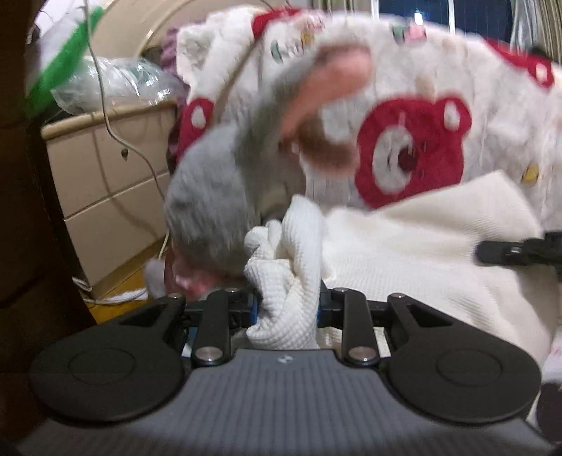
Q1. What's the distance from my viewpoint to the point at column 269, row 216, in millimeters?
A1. 318 mm

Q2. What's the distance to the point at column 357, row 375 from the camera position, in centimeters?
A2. 5.3 cm

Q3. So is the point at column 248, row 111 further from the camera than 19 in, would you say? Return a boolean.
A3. false

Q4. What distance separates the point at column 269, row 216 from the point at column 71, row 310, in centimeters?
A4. 26.4 cm

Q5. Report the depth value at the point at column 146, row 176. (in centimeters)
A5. 55.1 cm

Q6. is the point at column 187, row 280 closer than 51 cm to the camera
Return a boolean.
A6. true

